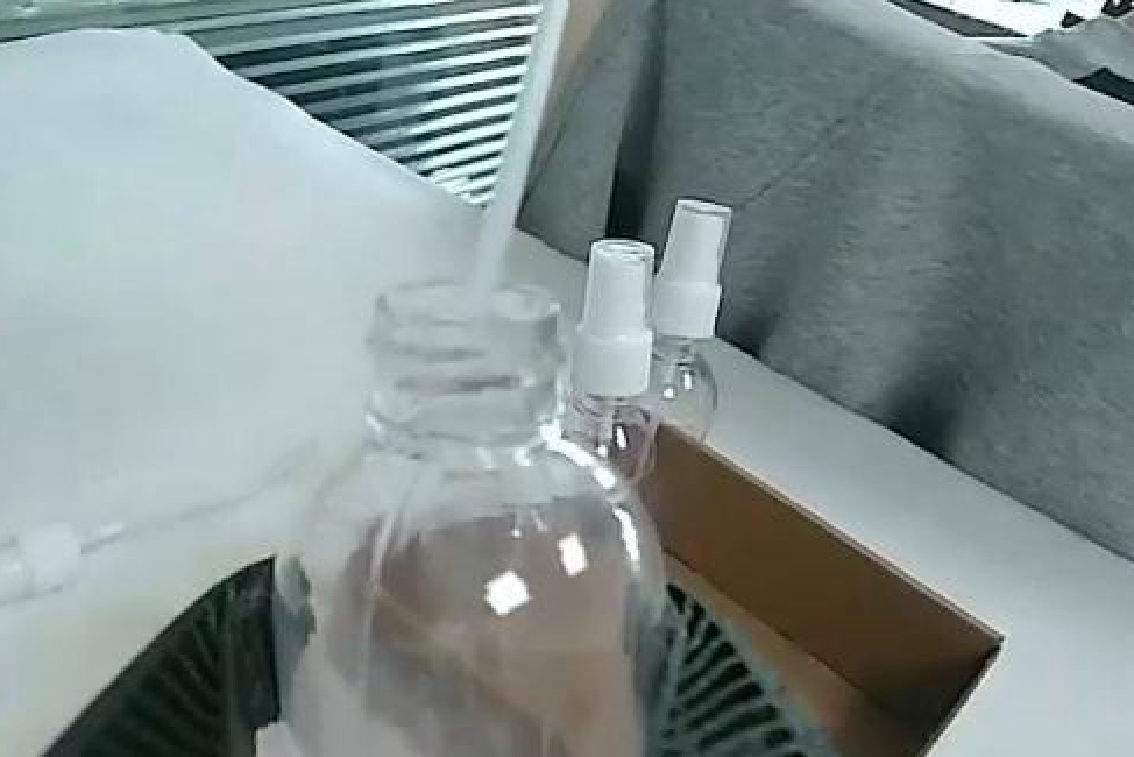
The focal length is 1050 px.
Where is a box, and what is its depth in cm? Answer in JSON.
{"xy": [881, 660], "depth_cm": 39.5}
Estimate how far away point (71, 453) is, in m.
0.404
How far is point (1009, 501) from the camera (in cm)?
54.4
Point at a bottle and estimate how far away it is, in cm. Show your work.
Pixel: (471, 597)
Opposite edges: (275, 634), (660, 634)
Span in pixels = 660 − 275 = 385 px
Actual span ≈ 4.4 cm
Depth = focal length × actual span / span in pixels = 1050 × 4.4 / 385 = 12.0 cm
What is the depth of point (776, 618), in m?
0.421
